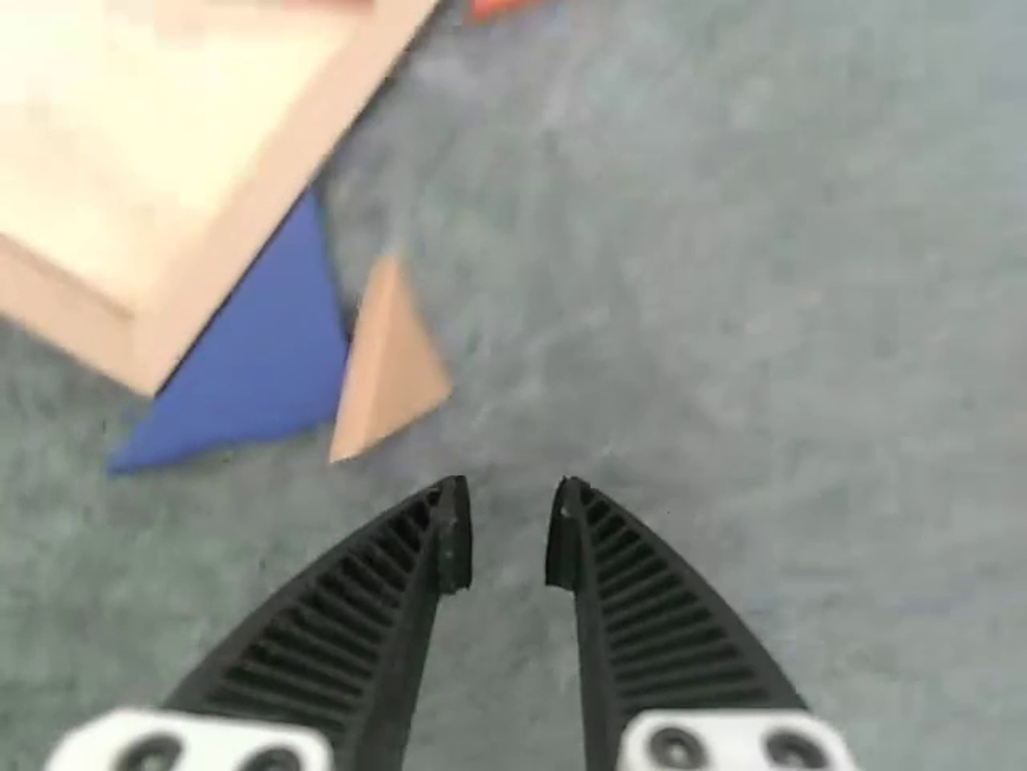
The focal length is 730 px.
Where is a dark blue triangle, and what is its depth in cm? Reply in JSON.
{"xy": [259, 362], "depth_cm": 15.4}
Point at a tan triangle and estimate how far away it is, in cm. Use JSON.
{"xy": [387, 362], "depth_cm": 16.1}
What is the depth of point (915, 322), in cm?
25.3
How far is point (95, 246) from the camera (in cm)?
14.4
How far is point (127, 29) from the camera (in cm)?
15.0
